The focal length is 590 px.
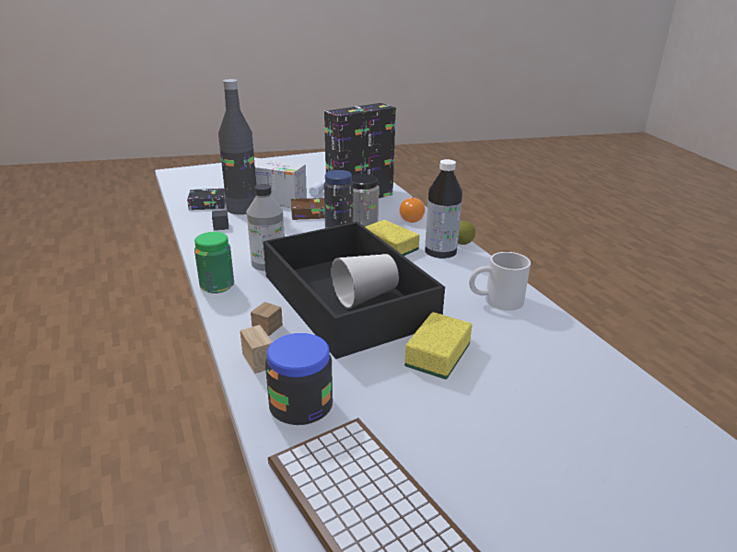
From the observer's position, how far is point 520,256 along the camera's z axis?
1.041 m

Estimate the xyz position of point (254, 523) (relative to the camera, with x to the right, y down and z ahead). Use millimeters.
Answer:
(-310, 674, 1597)

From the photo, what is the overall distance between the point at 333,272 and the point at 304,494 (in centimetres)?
46.3

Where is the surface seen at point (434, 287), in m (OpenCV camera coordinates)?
(0.109, 0.019, 0.970)

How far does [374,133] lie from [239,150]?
1.053 feet

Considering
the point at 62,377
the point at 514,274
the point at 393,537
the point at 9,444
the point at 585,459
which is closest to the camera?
the point at 393,537

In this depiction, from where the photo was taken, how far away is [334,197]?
1.197 metres

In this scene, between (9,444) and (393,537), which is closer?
(393,537)

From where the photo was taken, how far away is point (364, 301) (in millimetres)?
1010

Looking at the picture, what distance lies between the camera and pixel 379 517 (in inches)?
24.76

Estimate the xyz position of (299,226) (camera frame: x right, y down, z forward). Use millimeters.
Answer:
(-156, -112, 1336)

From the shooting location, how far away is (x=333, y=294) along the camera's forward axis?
3.496 ft

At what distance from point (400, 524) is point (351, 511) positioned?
5.5 cm

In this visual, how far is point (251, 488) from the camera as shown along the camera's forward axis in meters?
1.698

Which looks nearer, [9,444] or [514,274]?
[514,274]

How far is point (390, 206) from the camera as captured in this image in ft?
4.760

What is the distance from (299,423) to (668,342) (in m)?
2.071

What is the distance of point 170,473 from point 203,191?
870mm

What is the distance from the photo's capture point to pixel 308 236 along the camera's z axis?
1130 mm

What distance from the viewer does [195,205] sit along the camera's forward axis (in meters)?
1.409

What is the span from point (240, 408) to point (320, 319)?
7.57 inches

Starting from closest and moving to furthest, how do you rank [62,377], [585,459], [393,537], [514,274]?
[393,537] < [585,459] < [514,274] < [62,377]

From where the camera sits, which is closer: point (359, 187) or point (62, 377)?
point (359, 187)
